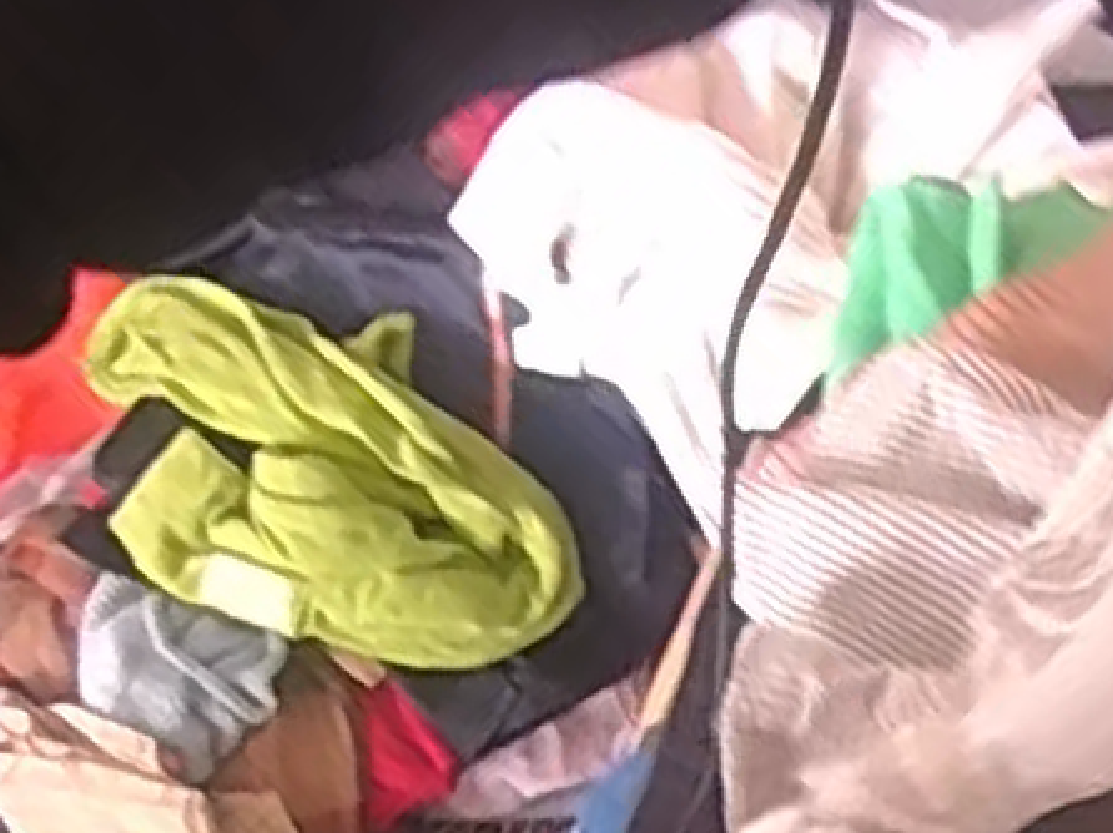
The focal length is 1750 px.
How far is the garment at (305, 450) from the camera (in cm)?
119.9
